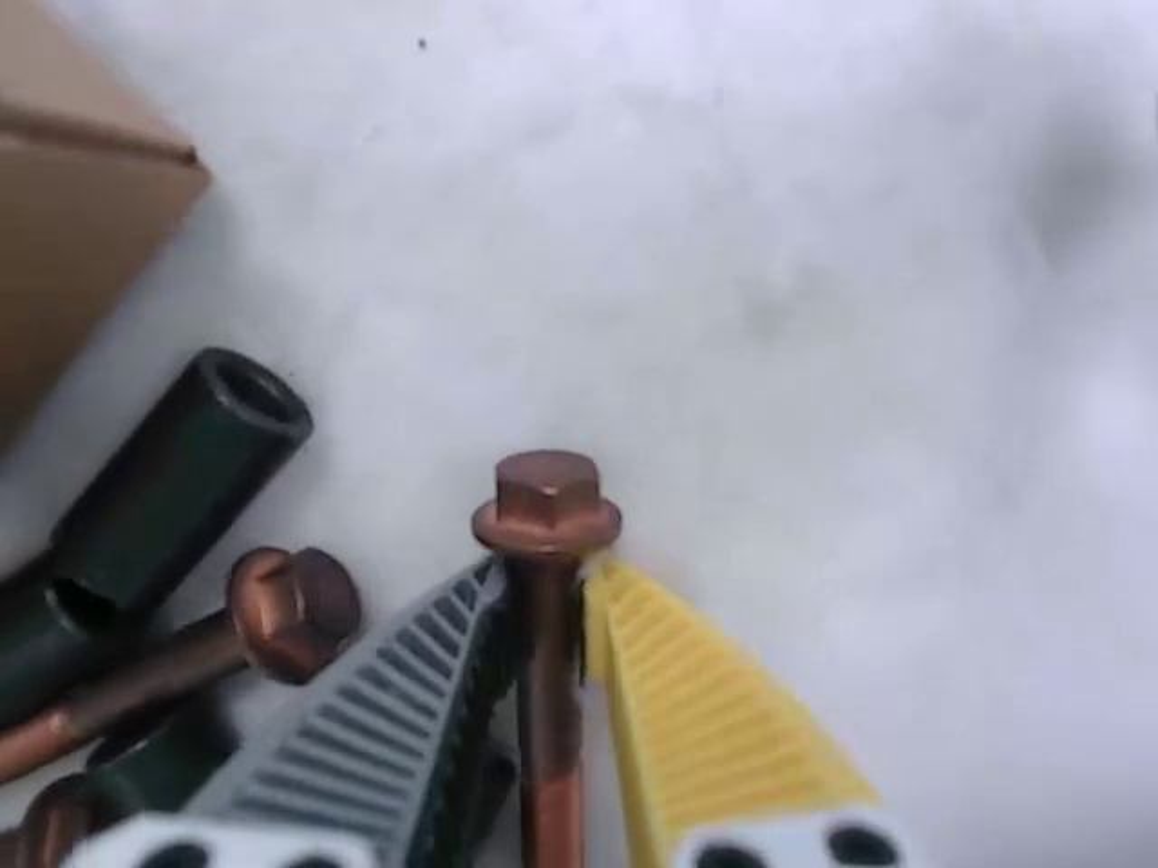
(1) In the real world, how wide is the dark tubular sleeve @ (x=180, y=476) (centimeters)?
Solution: 1.9 centimeters
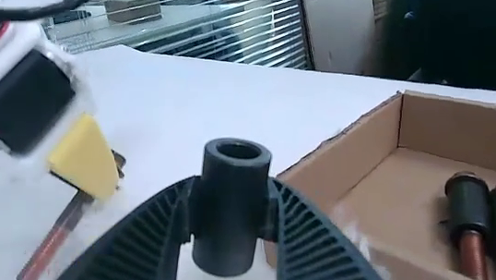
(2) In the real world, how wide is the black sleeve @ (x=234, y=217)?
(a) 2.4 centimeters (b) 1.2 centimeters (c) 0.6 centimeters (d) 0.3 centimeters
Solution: a
